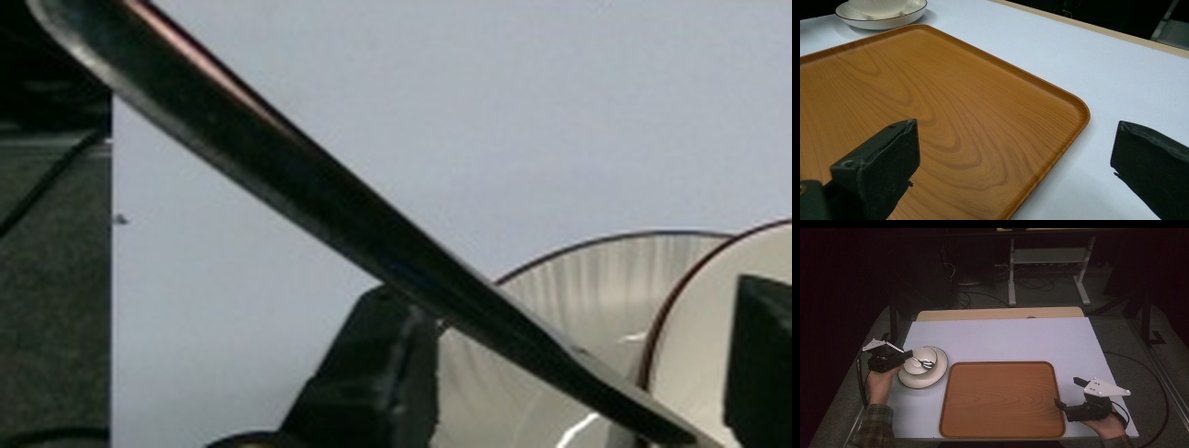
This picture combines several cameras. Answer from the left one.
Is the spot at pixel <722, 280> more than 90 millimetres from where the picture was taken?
Yep.
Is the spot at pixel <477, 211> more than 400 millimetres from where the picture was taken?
Nope.
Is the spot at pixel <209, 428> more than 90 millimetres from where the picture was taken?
Yep.
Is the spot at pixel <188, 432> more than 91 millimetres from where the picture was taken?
Yep.
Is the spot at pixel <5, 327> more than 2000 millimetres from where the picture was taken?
Nope.
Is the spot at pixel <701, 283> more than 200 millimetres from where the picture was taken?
Nope.
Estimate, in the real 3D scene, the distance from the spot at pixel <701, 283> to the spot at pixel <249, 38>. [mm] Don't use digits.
Two hundred twenty-three millimetres.
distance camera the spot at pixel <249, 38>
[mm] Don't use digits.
Two hundred eighty-eight millimetres.
